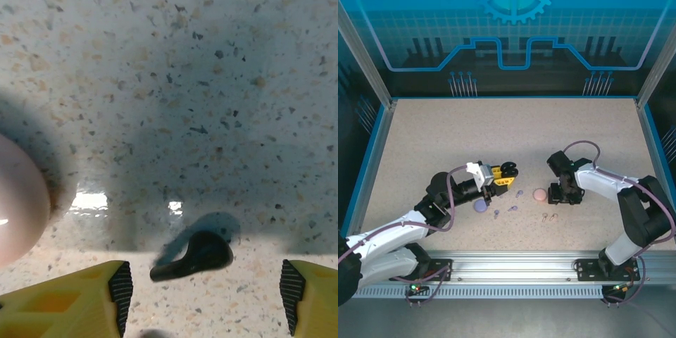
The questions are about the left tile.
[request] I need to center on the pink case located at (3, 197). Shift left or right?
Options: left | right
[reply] left
